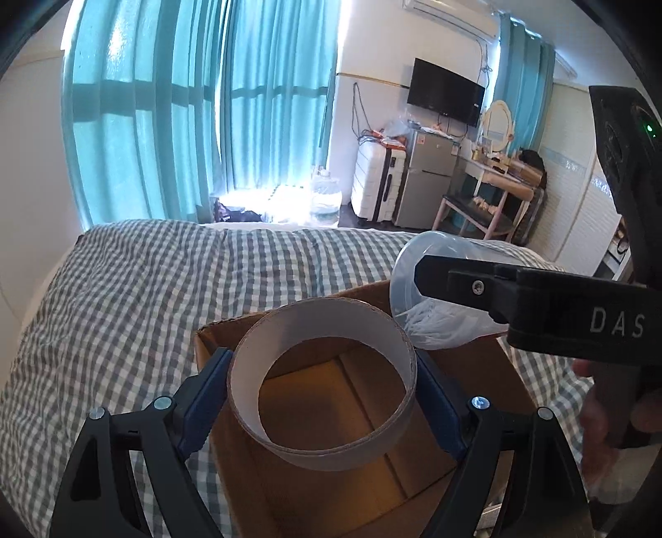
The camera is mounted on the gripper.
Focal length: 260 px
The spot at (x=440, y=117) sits 1.67 m from the camera.
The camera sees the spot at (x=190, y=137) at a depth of 1.18 m.
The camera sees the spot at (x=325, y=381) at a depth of 0.25 m.
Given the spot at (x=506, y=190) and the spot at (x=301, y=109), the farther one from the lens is the spot at (x=301, y=109).
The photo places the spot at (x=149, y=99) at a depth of 0.68 m.
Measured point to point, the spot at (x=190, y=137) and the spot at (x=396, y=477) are 1.68 m apart.
